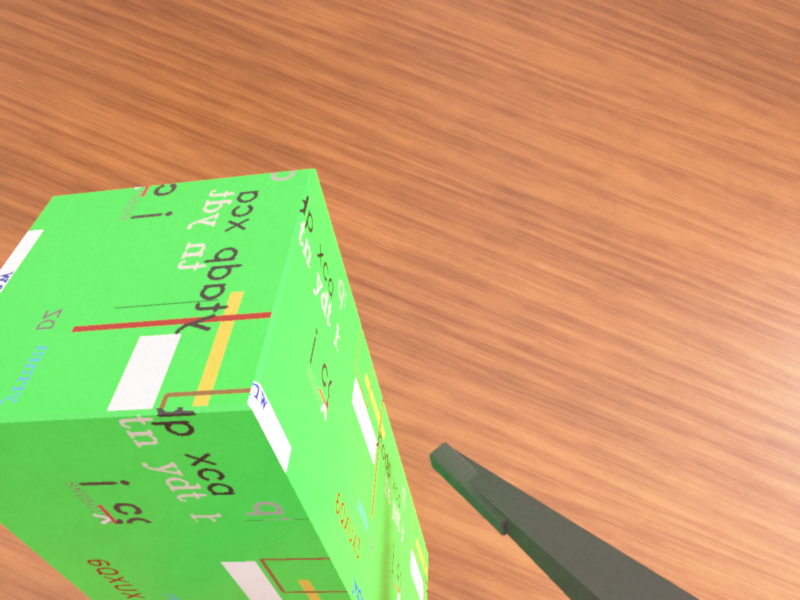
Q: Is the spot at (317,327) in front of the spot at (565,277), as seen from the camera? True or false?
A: True.
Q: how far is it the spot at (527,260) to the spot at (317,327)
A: roughly 0.296 metres
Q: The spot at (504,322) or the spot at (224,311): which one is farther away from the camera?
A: The more distant is the spot at (504,322).
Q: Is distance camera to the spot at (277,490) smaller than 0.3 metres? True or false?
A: True.
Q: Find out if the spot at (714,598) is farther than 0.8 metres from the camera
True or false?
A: False.
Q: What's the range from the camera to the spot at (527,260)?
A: Close to 0.426 metres.
